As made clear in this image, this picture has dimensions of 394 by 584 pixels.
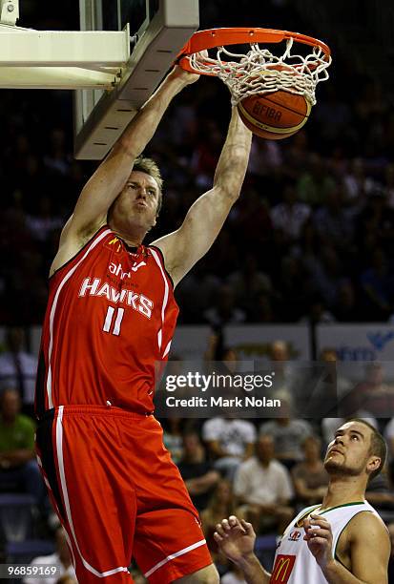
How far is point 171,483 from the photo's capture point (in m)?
6.72

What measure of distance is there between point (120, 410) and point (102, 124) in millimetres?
1368

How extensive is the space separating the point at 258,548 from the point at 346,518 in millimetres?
4420

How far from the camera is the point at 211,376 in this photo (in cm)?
925

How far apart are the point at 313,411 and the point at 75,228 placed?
9.67ft

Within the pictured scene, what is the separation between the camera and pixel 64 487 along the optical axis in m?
6.54

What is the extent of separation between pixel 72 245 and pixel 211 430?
624 cm

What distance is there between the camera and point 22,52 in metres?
6.75

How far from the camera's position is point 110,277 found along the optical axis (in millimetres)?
6860

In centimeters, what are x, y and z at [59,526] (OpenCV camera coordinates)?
(-102, 173, 1292)

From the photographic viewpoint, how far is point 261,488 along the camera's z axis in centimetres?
1247

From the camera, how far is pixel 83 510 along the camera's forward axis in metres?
6.49

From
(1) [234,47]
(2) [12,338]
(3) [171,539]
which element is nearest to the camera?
(3) [171,539]

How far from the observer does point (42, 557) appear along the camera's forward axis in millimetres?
11770

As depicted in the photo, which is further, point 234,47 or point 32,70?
point 234,47

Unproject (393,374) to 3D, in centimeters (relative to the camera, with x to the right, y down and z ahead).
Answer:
(118, 50, 1049)

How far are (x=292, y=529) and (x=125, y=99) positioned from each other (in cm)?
198

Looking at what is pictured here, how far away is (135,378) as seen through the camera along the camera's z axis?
22.2 feet

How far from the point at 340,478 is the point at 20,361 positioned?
732 centimetres

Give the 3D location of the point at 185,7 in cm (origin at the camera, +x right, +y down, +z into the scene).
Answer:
(-4, -98, 603)

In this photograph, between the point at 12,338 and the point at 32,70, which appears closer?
the point at 32,70

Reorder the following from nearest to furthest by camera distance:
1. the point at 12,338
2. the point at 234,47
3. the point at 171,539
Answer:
the point at 171,539 → the point at 234,47 → the point at 12,338
